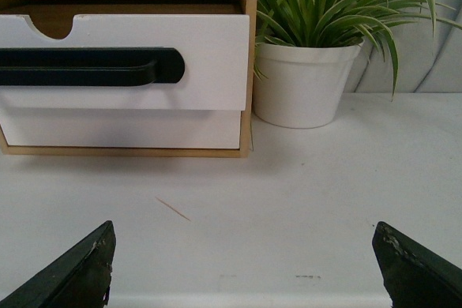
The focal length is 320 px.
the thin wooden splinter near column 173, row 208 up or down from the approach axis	down
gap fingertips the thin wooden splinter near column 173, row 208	25.4 centimeters
